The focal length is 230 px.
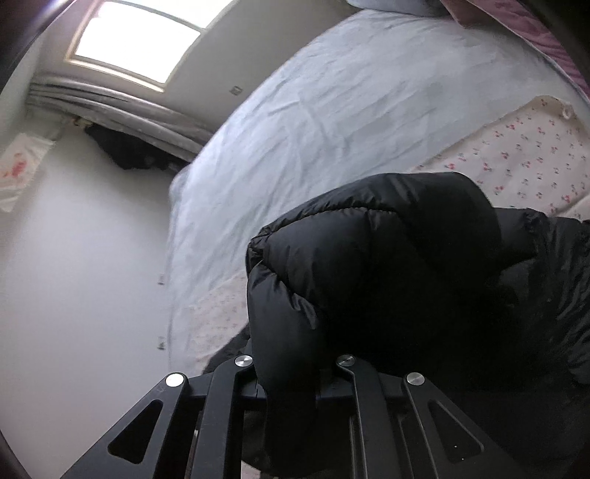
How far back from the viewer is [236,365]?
0.079 m

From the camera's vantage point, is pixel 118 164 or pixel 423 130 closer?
pixel 423 130

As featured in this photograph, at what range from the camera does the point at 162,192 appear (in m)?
1.779

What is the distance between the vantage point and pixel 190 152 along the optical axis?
1.669m

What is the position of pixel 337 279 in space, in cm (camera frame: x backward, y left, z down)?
(-8.9, -1.7, 0.8)

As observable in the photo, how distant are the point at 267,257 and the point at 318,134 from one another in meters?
0.500

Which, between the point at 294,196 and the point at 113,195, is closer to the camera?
the point at 294,196

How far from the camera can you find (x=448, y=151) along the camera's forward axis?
27.6cm

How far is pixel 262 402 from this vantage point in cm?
6.9

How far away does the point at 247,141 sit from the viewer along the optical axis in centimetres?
74.8

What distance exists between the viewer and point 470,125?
247mm

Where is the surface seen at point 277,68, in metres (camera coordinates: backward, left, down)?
(-1.435, 0.155, -1.646)

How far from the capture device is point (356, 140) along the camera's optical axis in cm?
41.2

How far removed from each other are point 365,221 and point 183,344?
855 mm

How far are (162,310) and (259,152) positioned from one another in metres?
1.342

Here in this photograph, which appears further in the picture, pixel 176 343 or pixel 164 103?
pixel 164 103

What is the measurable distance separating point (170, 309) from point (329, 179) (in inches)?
34.43

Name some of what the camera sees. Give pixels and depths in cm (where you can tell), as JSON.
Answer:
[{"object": "pale blue sheet", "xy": [332, 110], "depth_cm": 48.2}, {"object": "window", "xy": [136, 40]}, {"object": "floral cloth", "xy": [523, 155]}, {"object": "black puffer jacket", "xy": [387, 258]}]
